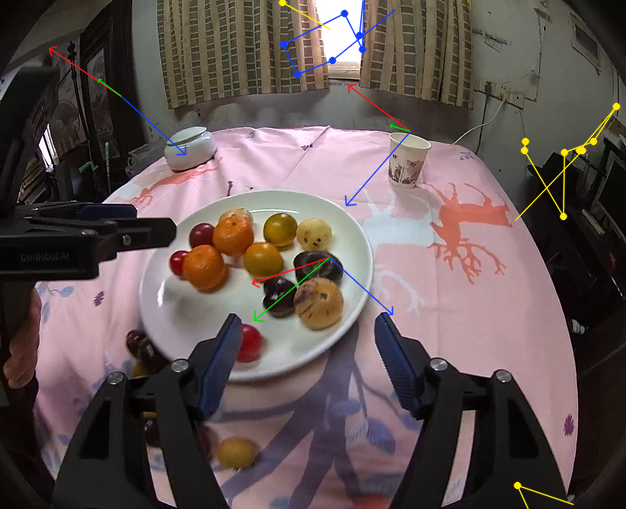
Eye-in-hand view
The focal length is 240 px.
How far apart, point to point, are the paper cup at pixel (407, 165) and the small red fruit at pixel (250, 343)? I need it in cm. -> 34.6 cm
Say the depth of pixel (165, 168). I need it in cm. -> 54.1 cm
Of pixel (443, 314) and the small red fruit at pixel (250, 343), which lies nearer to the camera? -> The small red fruit at pixel (250, 343)
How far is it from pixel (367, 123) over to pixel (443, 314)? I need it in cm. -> 102.6 cm
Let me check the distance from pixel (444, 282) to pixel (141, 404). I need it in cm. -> 27.3 cm
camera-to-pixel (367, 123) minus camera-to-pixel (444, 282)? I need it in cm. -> 74.0 cm
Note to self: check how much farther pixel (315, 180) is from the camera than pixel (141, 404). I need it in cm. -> 35.8 cm
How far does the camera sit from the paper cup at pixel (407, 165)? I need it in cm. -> 35.1 cm
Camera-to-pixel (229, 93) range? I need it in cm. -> 97.8 cm
